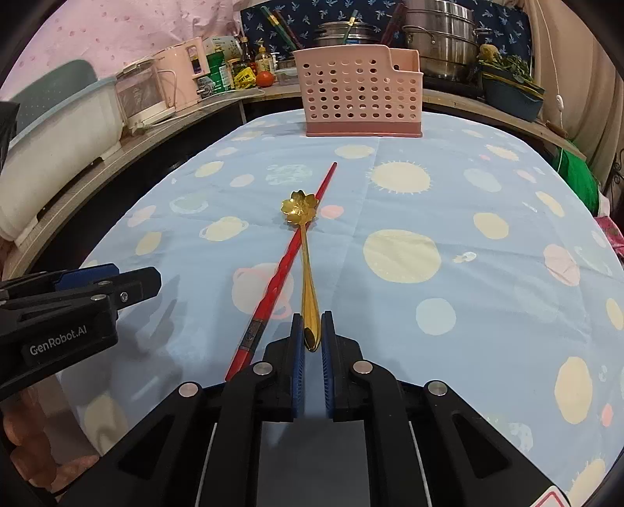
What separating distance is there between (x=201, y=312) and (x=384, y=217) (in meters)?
0.153

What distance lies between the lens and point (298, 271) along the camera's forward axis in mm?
158

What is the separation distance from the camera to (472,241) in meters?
0.154

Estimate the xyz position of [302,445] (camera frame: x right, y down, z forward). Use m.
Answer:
(-0.005, 0.083, 0.086)

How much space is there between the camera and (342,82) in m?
0.272

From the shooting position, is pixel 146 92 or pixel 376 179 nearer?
pixel 376 179

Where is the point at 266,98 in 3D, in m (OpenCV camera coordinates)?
(-0.141, -0.485, 0.586)

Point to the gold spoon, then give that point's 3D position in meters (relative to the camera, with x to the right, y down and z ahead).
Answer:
[308, 273], at (-0.003, 0.007, 0.153)

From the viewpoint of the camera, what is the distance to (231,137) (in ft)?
1.374

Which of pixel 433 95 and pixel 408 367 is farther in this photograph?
pixel 433 95

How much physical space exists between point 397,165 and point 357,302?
18.3 centimetres

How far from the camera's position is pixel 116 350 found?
0.125 metres

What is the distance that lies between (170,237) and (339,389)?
213mm

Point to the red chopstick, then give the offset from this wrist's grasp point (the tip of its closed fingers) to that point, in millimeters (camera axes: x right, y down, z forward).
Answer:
(280, 269), offset (-22, -32, 28)

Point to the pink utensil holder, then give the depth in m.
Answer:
(358, 93), 0.280 m

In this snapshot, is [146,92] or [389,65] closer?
[389,65]

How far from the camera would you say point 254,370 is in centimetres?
7.4

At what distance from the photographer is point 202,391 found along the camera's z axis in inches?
2.48

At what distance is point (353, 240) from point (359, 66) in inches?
10.52

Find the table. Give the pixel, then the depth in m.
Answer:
[487,187], 0.199 m

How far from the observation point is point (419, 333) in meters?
0.117
